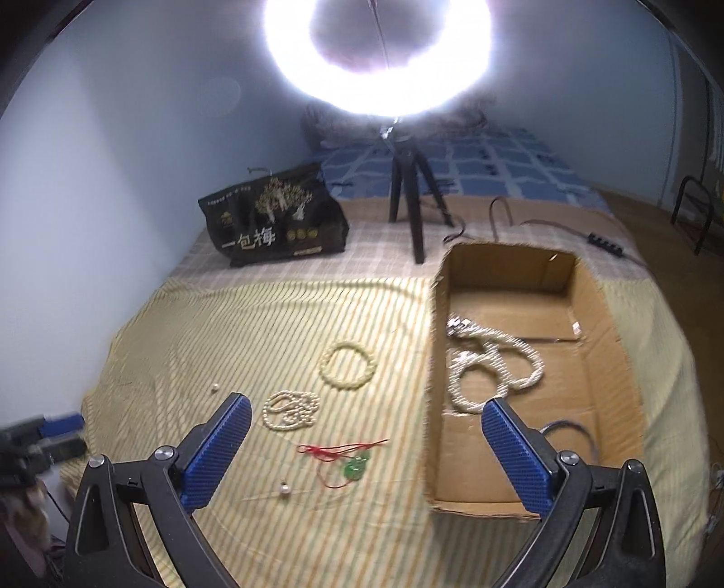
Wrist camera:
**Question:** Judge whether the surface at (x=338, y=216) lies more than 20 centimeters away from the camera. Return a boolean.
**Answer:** True

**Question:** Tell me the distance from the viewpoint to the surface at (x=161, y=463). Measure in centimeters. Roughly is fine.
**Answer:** Roughly 5 centimeters

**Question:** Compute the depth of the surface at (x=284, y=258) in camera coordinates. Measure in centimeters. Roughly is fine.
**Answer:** Roughly 46 centimeters

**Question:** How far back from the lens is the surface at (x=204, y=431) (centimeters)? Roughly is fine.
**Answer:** Roughly 8 centimeters

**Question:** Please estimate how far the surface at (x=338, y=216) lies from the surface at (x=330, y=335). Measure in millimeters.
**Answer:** Roughly 205 millimeters

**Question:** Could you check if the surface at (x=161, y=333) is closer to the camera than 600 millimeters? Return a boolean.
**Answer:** True

